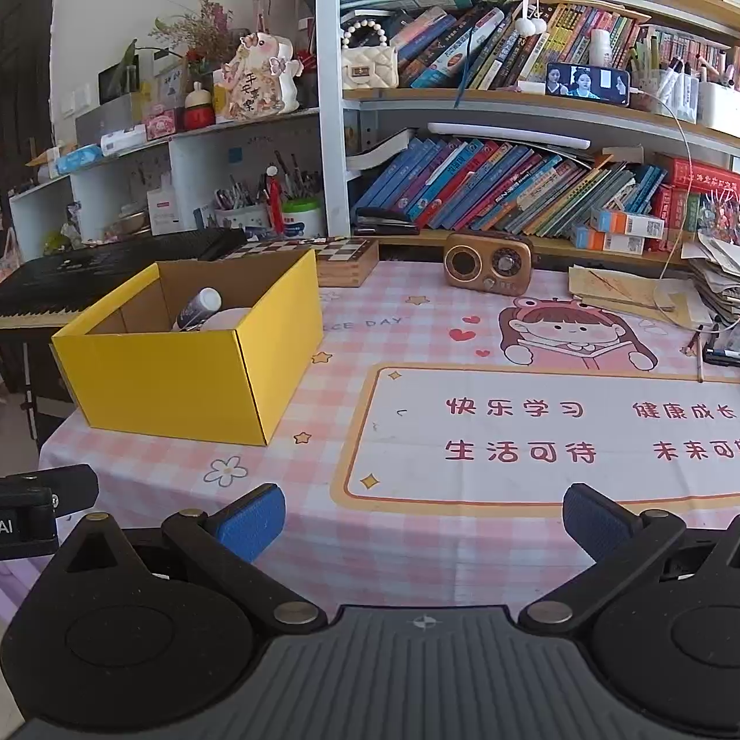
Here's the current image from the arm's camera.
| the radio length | 134 mm. |
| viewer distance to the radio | 631 mm. |
